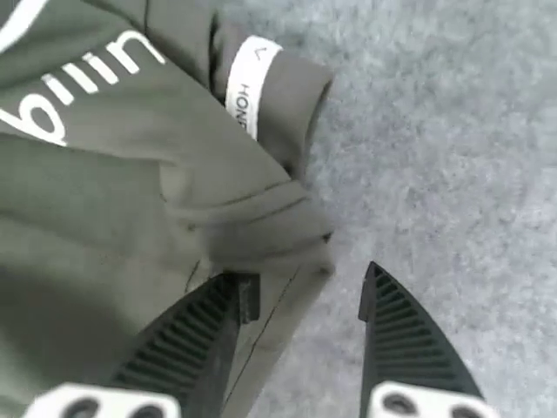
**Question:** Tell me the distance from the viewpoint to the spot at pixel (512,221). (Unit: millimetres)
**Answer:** Maybe 162 millimetres.

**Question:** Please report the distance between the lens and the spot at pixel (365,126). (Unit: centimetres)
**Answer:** Depth: 14.7 centimetres.

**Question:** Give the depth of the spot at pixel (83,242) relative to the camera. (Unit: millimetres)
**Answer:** The spot at pixel (83,242) sits about 130 millimetres away.

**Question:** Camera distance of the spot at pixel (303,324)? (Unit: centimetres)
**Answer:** That's 16.8 centimetres.

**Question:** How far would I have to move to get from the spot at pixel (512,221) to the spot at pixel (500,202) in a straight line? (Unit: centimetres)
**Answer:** Roughly 1.0 centimetres in a straight line.

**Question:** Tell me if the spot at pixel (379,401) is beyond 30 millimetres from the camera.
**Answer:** yep

